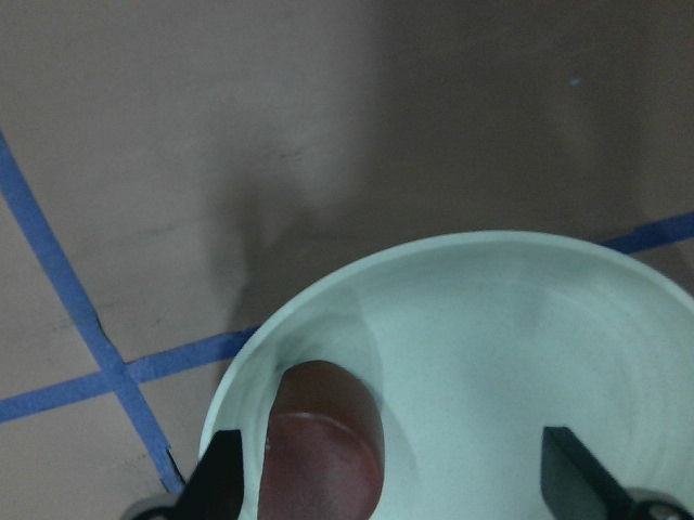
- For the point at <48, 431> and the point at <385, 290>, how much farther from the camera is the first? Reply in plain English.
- The extra depth of the point at <48, 431> over the point at <385, 290> is 0.029m.
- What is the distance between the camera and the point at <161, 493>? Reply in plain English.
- The point at <161, 493> is at a depth of 0.215m.
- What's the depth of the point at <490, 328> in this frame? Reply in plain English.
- The range from the camera to the point at <490, 328> is 0.184m.
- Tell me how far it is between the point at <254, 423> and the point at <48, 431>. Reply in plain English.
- The segment joining the point at <254, 423> and the point at <48, 431> has a length of 0.088m.
